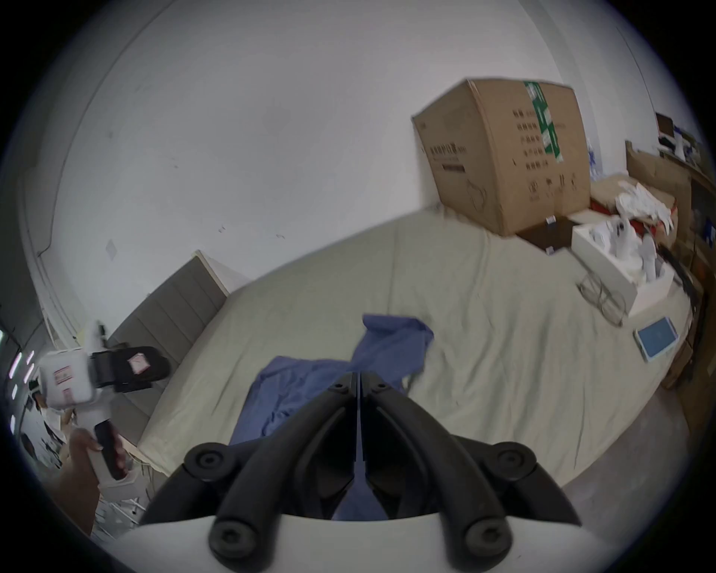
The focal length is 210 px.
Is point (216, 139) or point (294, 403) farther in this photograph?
point (216, 139)

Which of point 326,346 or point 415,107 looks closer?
point 326,346

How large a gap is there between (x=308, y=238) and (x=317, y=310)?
654 millimetres

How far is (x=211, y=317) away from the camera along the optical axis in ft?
3.60

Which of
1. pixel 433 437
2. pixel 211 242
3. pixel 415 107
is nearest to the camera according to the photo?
pixel 433 437

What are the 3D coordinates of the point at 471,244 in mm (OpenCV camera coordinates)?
(366, -138, 614)

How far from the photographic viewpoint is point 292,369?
1.563 ft

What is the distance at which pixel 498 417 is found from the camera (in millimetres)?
224

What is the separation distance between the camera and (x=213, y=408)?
445 mm

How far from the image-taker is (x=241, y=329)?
30.25 inches

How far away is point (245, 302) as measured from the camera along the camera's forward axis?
1005mm

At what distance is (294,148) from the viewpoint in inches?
36.15

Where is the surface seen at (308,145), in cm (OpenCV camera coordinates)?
(-25.5, -72.6, 91.5)

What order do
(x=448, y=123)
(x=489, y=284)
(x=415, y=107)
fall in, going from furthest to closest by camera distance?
(x=415, y=107) → (x=448, y=123) → (x=489, y=284)

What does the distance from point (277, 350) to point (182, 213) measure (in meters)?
1.23

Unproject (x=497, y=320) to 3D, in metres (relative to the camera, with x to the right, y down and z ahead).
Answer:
(0.278, 0.067, 0.360)

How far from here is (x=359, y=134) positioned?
2.936 ft

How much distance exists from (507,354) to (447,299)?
0.655 feet

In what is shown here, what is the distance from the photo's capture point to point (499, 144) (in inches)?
16.59

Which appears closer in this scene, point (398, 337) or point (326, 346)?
point (398, 337)

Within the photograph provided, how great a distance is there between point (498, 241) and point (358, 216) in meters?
0.76

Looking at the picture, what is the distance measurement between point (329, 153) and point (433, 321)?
0.97 m

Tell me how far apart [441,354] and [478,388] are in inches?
3.93
